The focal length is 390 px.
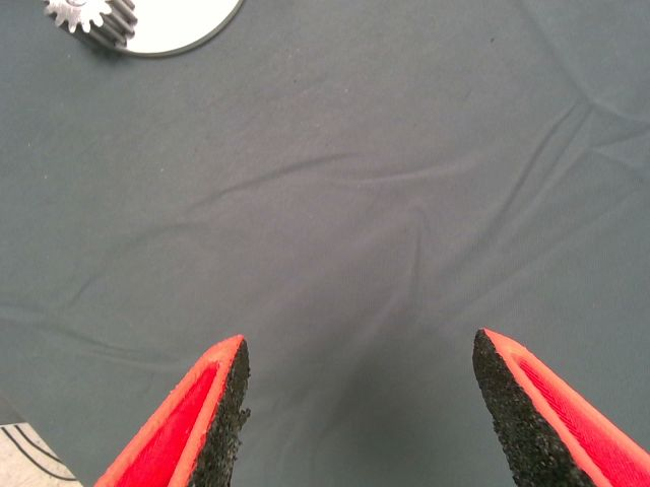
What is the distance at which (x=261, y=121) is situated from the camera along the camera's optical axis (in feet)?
0.827

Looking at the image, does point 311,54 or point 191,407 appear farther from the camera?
point 311,54

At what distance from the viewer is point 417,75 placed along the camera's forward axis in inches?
9.86

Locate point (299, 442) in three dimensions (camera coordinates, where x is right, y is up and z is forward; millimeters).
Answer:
(-20, -137, 278)

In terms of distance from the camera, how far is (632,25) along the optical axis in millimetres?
248

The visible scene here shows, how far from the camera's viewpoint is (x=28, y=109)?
0.817 ft

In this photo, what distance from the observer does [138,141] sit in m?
0.252

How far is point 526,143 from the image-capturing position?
10.08 inches

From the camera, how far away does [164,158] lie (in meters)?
0.254

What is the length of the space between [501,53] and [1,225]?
34.7 centimetres

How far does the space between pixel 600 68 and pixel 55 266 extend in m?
0.384

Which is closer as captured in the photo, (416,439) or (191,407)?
(191,407)

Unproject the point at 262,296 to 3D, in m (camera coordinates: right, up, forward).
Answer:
(-0.044, -0.031, 0.266)

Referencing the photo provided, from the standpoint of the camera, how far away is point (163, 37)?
23.9cm

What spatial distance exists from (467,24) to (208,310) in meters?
0.253

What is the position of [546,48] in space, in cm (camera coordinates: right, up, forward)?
(14.2, 13.1, 24.9)

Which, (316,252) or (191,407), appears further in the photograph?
(316,252)

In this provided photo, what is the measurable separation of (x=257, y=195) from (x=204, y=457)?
0.684 feet

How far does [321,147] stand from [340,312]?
0.365ft

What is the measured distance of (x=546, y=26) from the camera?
24.8 centimetres

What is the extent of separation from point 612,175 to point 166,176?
297 mm
